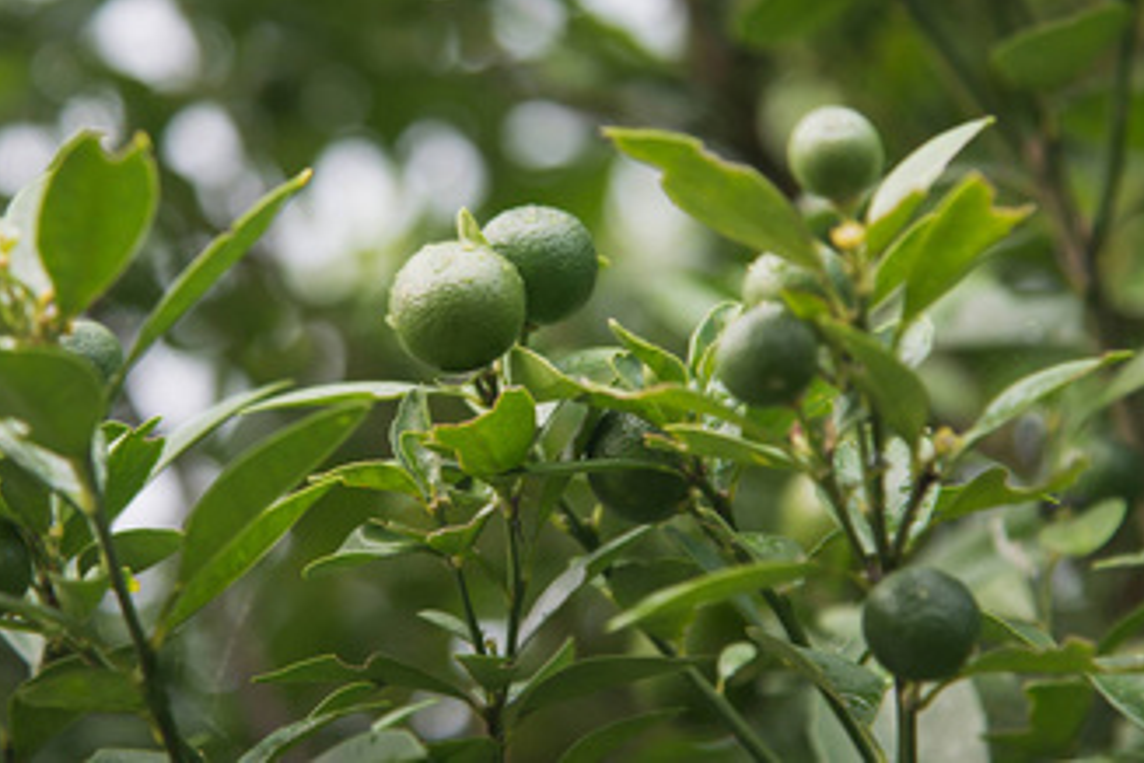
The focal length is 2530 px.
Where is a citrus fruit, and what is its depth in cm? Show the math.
Pixel: (456, 306)
Edges: (390, 302), (523, 309)
Span in pixels = √((523 − 390)² + (309 − 302)²) = 133 px
Physical span ≈ 3.1 cm
Depth = focal length × physical span ÷ span in pixels = 2530 × 3.1 ÷ 133 = 59.0 cm
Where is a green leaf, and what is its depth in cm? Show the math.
Pixel: (722, 194)
Edges: (606, 131), (823, 267)
Span in pixels = √((823 − 606)² + (267 − 131)²) = 256 px
Physical span ≈ 5.6 cm
Depth = focal length × physical span ÷ span in pixels = 2530 × 5.6 ÷ 256 = 55.3 cm
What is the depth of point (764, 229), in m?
0.56
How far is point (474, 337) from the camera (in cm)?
59.0
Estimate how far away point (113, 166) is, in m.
0.55
